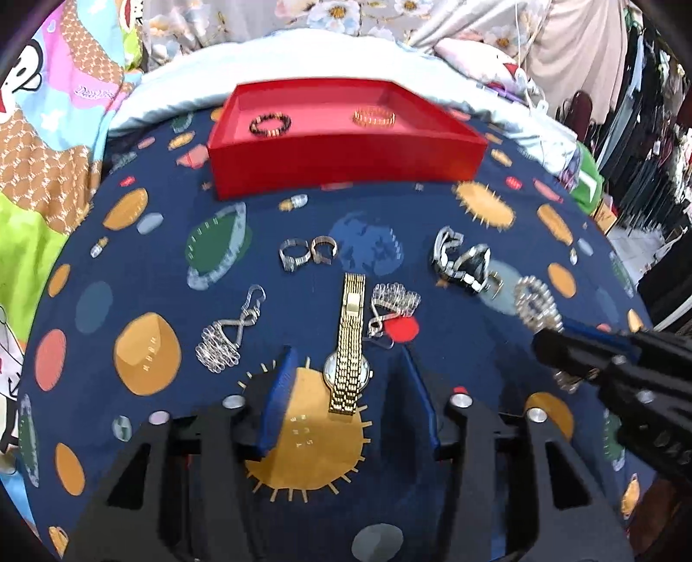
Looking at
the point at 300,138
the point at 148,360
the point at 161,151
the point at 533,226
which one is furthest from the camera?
the point at 161,151

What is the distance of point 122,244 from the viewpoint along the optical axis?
0.515ft

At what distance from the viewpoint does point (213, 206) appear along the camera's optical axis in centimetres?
18.6

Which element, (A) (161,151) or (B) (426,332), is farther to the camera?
(A) (161,151)

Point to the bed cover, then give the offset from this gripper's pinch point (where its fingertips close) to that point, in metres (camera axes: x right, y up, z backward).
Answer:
(454, 346), offset (0.062, -0.003, -0.009)

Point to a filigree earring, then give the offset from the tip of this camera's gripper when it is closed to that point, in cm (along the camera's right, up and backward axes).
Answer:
(391,301), offset (2.6, 2.3, -2.2)

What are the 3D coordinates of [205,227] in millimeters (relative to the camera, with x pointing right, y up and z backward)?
(-101, 39, -170)

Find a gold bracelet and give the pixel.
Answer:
(373, 117)

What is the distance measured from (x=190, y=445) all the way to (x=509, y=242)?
0.247 meters

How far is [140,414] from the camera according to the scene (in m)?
0.095

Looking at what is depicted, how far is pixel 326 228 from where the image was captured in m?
0.180

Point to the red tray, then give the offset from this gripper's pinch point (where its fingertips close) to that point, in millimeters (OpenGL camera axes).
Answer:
[346, 169], offset (1, 123, -66)

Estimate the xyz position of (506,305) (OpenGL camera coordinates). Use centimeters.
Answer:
(11.0, -1.7, -15.9)

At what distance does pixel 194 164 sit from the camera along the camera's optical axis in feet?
0.737

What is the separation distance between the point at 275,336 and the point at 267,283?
0.034 metres

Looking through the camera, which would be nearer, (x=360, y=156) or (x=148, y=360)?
(x=148, y=360)

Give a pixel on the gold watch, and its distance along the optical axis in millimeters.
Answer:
[350, 346], 132 millimeters

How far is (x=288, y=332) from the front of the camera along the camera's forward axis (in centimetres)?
13.6

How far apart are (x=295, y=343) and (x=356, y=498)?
84 millimetres

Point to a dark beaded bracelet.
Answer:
[270, 125]

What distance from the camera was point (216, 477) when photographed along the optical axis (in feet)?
0.148

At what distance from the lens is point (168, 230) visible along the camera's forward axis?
169mm

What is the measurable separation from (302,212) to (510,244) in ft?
0.567
